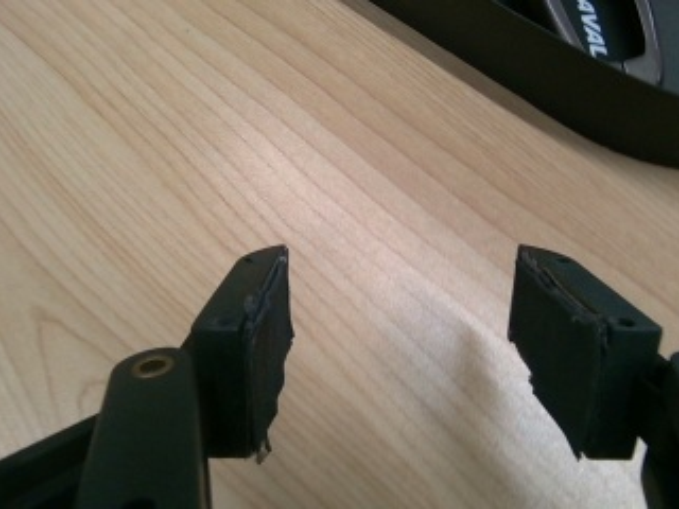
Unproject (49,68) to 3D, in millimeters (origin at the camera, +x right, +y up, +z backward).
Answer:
(-116, 75, -189)

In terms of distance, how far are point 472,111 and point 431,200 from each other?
0.039 meters

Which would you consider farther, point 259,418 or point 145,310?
point 145,310

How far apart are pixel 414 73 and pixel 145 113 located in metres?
0.102

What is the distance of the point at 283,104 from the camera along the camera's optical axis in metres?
0.171

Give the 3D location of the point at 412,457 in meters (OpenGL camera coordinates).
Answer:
(0.020, -0.054, -0.123)

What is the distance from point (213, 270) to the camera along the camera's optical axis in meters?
0.149

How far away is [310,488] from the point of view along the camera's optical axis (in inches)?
4.81

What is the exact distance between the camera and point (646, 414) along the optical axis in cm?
6.6

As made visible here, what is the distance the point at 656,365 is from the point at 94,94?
0.199 m

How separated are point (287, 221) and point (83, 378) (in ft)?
0.251

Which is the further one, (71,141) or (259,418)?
(71,141)

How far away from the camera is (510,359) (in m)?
0.130

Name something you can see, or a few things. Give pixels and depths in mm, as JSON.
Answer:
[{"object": "key fob", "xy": [601, 32], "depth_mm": 158}]

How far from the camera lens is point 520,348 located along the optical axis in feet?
0.309

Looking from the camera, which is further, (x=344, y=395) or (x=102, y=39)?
(x=102, y=39)

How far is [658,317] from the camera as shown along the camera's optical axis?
0.130m

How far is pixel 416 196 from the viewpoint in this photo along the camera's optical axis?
5.97 inches
